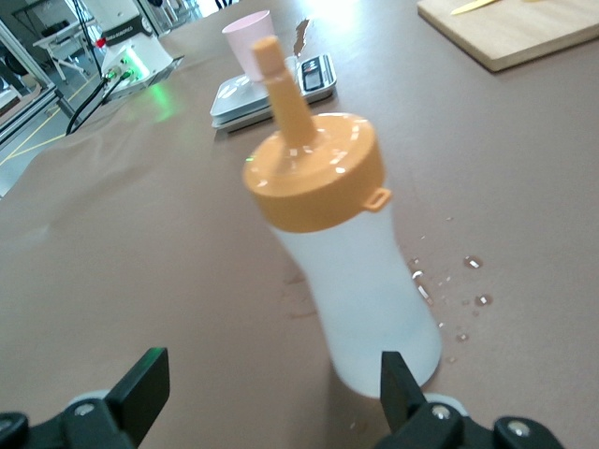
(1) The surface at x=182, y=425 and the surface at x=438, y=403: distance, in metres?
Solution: approximately 0.21 metres
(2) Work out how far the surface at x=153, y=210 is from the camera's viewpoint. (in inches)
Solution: approximately 19 inches
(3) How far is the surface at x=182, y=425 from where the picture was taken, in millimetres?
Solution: approximately 248 millimetres
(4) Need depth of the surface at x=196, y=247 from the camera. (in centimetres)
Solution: approximately 39 centimetres
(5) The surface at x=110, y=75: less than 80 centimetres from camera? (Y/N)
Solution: N
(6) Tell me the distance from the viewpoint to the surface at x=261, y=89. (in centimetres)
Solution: approximately 56 centimetres
